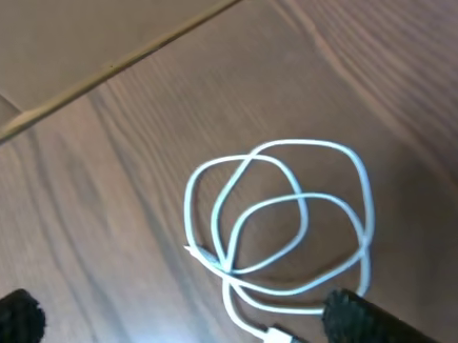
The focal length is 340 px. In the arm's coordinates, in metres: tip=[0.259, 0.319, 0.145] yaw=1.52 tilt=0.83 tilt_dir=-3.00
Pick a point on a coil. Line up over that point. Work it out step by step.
Coil: pixel (301, 227)
Going straight down, the gripper lands at: (225, 314)
Gap right in the picture ≈ 0.056 m
Gap up in the picture ≈ 0.059 m
Picture right, in the arm's axes = (cos(yaw), sin(yaw)) = (cos(1.52), sin(1.52)) = (0.051, 0.999)
Picture up, in the arm's axes = (-sin(yaw), cos(yaw)) = (-0.999, 0.051)
Move = gap right × picture right + gap up × picture up = 0.056 × (0.051, 0.999) + 0.059 × (-0.999, 0.051) = (-0.056, 0.059) m
New position = tip + move = (0.259, 0.319) + (-0.056, 0.059) = (0.203, 0.378) m
Distance to move = √((-0.056)² + 0.059²) = 0.081 m
Lined up to begin with (within 0.02 m)? 0.081 ≥ 0.02, so no
